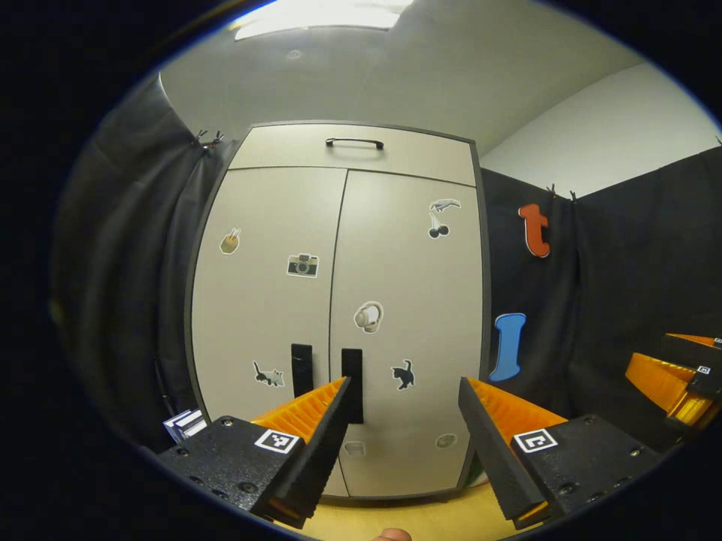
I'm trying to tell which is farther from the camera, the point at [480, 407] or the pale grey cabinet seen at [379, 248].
The farther one is the pale grey cabinet seen at [379, 248].
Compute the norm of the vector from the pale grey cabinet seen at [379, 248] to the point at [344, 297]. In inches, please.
~4.0 inches
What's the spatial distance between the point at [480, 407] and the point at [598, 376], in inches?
Roughly 39.5 inches.
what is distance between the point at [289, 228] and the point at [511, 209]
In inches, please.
That's roughly 33.4 inches.
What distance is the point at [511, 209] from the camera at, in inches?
31.2 inches.
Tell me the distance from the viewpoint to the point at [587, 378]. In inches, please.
Approximately 20.6 inches.
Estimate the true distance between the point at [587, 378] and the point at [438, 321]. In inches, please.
It's about 33.8 inches.
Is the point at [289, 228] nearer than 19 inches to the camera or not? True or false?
True.
